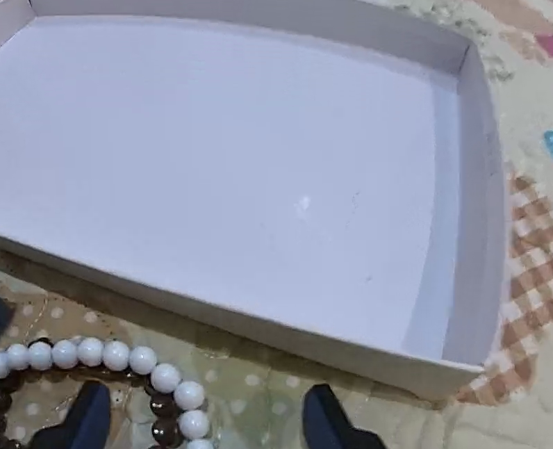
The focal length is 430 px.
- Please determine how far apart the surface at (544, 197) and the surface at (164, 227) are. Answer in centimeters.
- Approximately 19.3 cm.
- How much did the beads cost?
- The photo can't tell me that.
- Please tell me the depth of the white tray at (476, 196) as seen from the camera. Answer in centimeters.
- Approximately 17.1 cm.
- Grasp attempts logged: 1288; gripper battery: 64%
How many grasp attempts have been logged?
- 1288 grasp attempts have been logged.
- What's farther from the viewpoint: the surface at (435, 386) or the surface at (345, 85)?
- The surface at (345, 85).
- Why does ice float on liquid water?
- Ice floats because it is less dense than liquid water.
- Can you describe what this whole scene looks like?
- A shallow white box or tray with nothing in it rests on a patterned, patchwork-style cloth. At the lower left are strands of white and dark brown beads, and two dark gripper tips show at the bottom edge.
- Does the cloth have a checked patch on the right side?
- Yes, there is a brown and white checked patch on the right.
